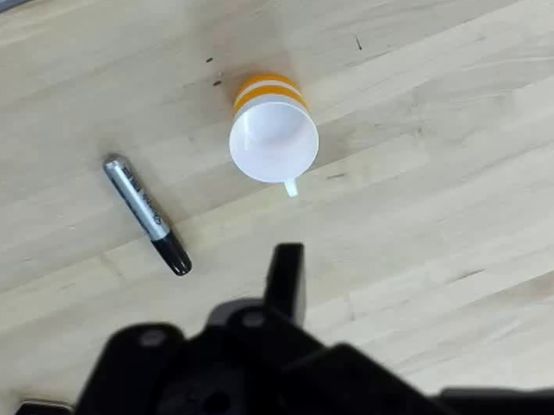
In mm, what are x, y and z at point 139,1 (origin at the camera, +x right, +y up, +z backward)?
(-111, 171, -492)

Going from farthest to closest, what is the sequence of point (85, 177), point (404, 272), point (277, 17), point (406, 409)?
point (404, 272), point (85, 177), point (277, 17), point (406, 409)

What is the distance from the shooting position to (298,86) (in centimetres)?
53.4

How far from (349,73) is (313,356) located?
0.47 metres

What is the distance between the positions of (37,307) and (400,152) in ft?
1.37

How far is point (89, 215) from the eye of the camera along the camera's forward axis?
593mm

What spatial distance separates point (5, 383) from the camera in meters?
0.70

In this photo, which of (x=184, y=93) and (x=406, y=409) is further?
(x=184, y=93)

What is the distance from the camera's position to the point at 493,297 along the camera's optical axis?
2.247 ft

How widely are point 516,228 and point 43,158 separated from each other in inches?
19.71

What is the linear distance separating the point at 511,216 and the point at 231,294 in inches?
13.01

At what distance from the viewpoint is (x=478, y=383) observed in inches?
30.04

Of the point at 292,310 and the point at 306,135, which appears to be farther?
the point at 306,135

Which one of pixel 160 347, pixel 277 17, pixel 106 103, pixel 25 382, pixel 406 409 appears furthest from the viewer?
pixel 25 382

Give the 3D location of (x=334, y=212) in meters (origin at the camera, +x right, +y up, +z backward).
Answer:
(0.062, -0.006, -0.609)

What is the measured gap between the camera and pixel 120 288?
0.64 metres

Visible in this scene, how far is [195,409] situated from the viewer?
0.12 metres

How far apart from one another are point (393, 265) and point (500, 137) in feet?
0.62

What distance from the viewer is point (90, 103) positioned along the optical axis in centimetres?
53.5

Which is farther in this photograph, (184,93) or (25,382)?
(25,382)

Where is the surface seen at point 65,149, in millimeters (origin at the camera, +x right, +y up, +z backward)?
(-192, 53, -556)

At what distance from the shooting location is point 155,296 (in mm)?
650

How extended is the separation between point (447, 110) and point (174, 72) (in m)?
0.26
